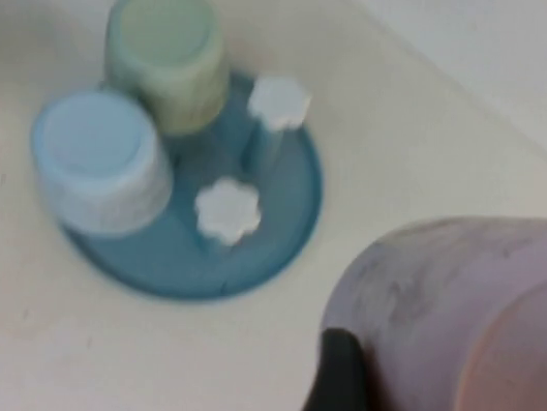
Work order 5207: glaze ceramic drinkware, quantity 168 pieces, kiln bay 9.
From where this photo was taken, how far away is the cup stand @ [296, 202]? [centimetres] Just the number. -> 46.5
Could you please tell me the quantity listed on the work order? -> 168 pieces
From this vantage point, how far off is the spot at [318, 385]? [centimetres] Just the number. -> 9.2
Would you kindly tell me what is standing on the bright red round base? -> The round base is actually blue rather than red, and upside-down cups are standing on it.
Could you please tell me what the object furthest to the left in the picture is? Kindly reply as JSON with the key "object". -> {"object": "cup"}
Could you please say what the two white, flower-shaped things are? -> They appear to be the tops of pegs on a round stand.
I need the actual distance from the cup stand @ [296, 202] to the spot at [343, 370], not the on-screen one. [centimetres] Just the number. -> 36.9
